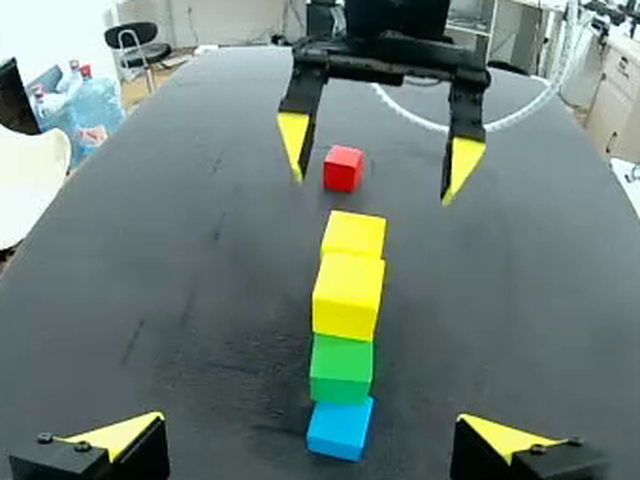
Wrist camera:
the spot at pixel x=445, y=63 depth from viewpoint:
24.0 cm.
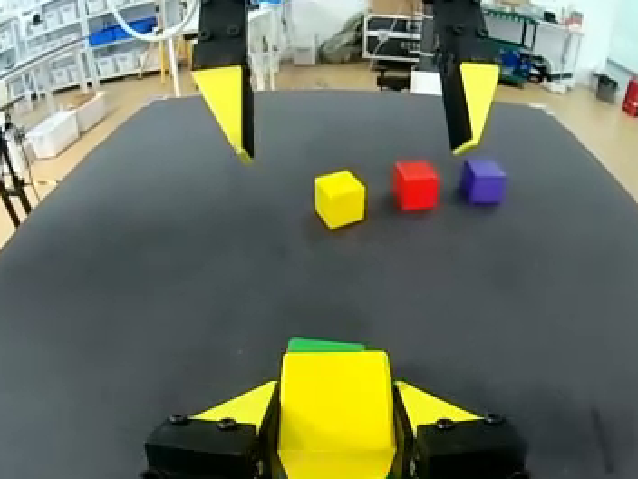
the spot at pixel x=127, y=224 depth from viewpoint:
31.4 cm.
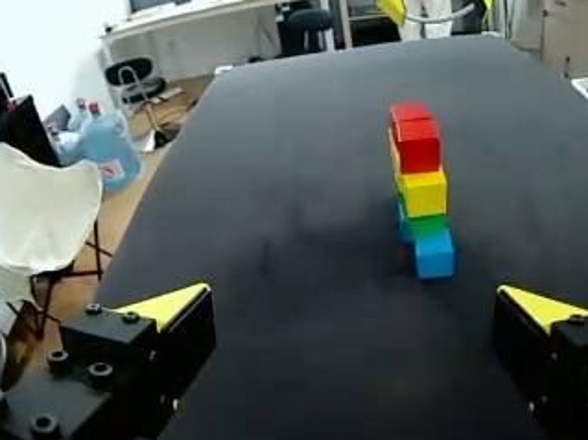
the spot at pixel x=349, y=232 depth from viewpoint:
38.2 cm.
